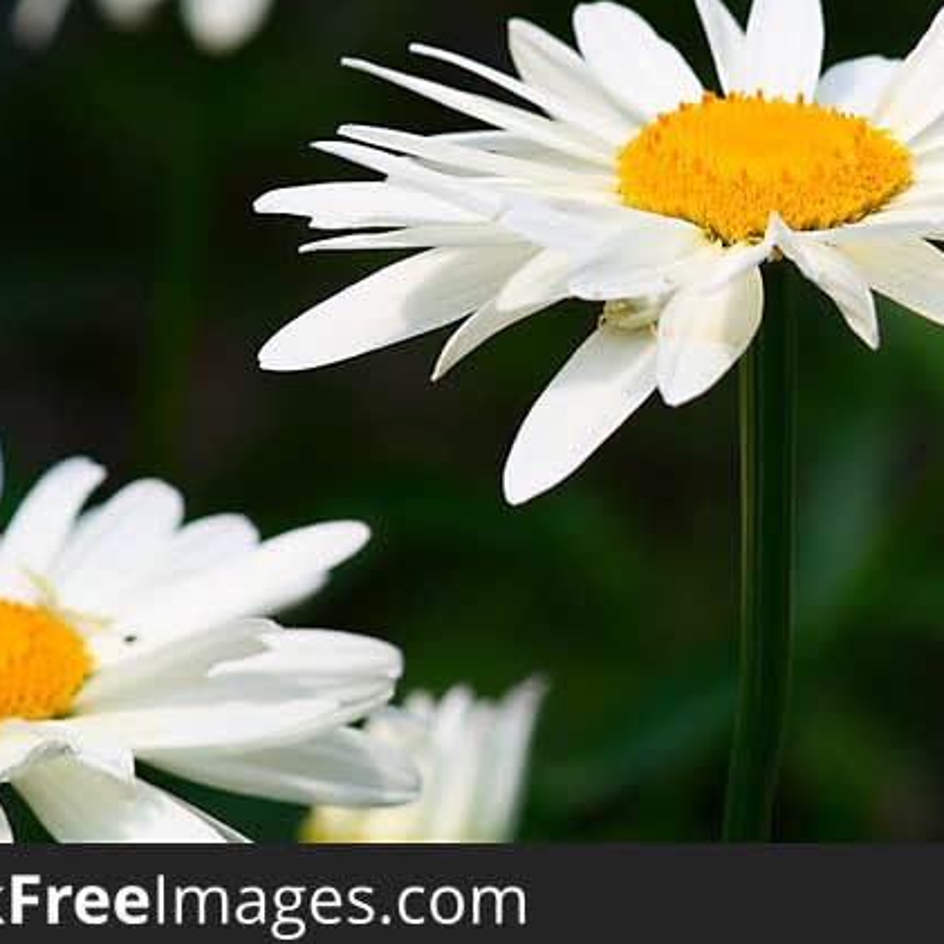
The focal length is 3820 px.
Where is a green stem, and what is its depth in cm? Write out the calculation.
Location: (765, 566)
Endpoints: (752, 839), (779, 265)
Apparent size = sqrt((779 - 752)^2 + (839 - 265)^2) = 575 px
Actual size ≈ 4.3 cm
Depth = focal length * actual size / apparent size = 3820 * 4.3 / 575 = 28.6 cm
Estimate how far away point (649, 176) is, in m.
0.30
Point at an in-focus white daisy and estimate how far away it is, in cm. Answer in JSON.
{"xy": [734, 191], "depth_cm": 29.3}
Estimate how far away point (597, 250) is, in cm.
28.0
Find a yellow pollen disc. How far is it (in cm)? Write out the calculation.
Location: (761, 167)
Endpoints: (617, 164), (909, 167)
Apparent size = sqrt((909 - 617)^2 + (167 - 164)^2) = 292 px
Actual size ≈ 2.3 cm
Depth = focal length * actual size / apparent size = 3820 * 2.3 / 292 = 30.1 cm
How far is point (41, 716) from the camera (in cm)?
29.9
